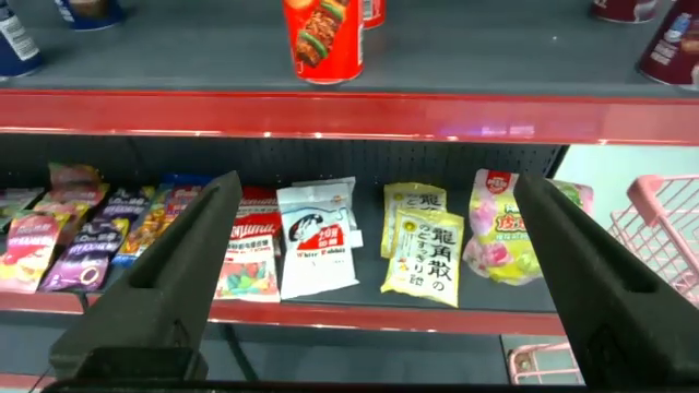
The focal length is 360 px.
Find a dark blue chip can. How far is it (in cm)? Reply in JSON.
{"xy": [20, 56], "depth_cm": 34.4}
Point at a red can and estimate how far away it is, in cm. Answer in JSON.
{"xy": [323, 21], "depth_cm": 27.9}
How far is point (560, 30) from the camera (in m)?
0.401
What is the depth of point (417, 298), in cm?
63.1
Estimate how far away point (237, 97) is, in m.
0.319
